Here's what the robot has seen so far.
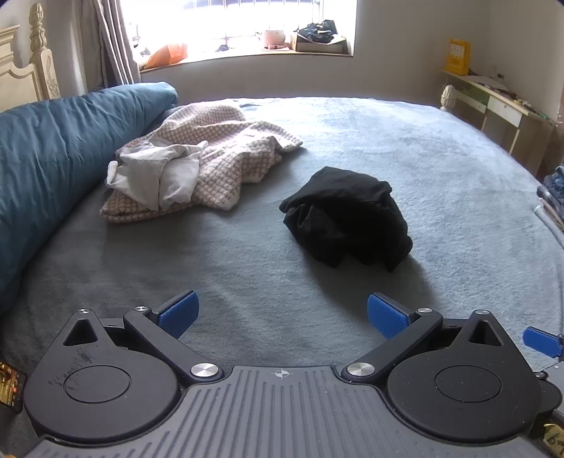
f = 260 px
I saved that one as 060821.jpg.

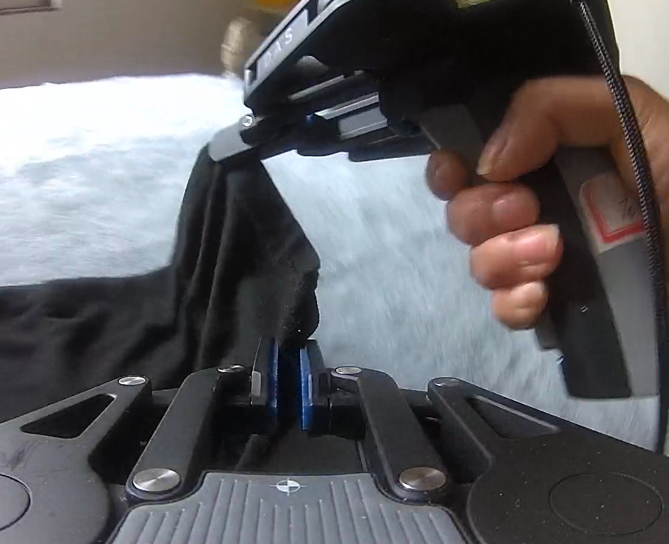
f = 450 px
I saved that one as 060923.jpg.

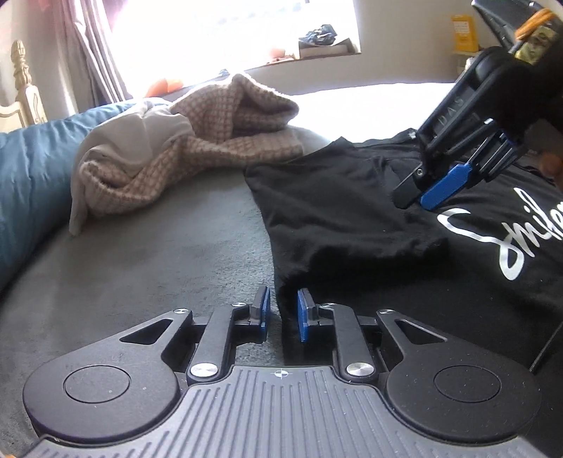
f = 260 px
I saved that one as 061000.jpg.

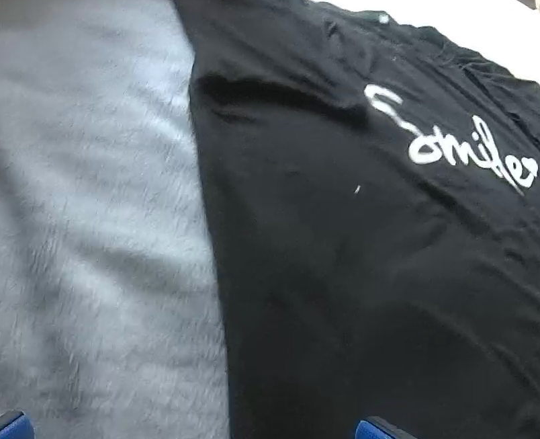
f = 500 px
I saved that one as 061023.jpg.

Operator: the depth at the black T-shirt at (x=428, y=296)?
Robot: roughly 26.1 centimetres
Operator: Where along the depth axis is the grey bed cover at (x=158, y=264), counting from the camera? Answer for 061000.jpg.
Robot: roughly 22.0 centimetres
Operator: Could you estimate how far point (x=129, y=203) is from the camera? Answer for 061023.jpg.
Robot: roughly 24.6 centimetres
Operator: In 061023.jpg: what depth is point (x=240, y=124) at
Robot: roughly 31.3 centimetres
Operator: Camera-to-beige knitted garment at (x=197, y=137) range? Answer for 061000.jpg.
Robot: roughly 37.8 centimetres
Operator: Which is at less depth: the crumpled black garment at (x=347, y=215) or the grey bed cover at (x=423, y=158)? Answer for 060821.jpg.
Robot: the crumpled black garment
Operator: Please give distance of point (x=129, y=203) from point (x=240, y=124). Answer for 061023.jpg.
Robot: roughly 9.9 centimetres
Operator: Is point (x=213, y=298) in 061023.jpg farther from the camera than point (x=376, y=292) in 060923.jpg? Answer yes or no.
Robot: no
